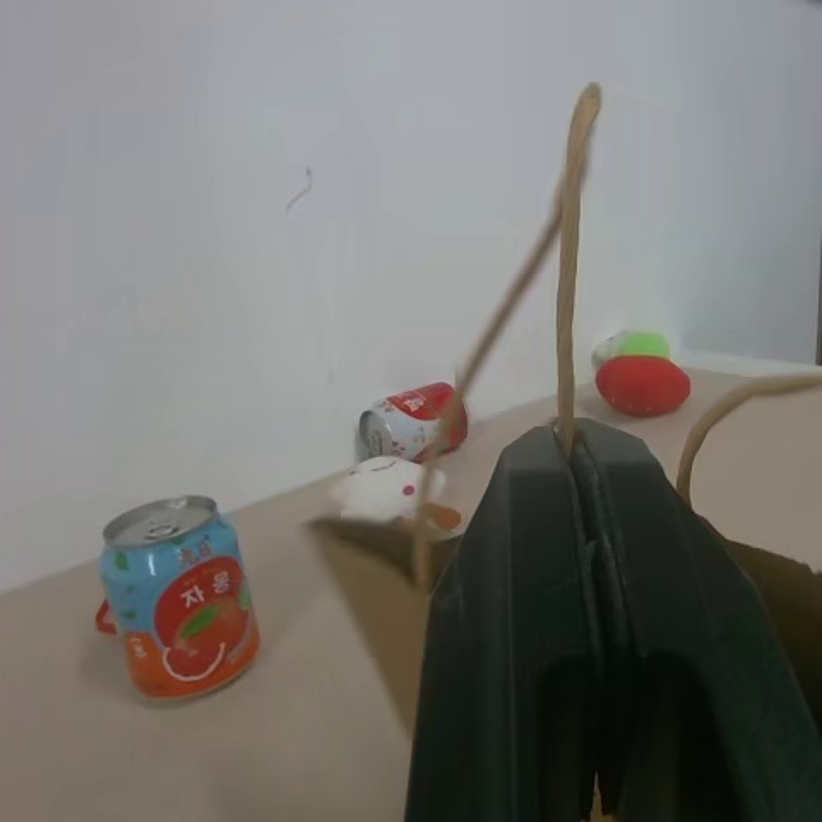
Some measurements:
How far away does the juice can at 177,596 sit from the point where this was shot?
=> About 31.9 cm from the camera.
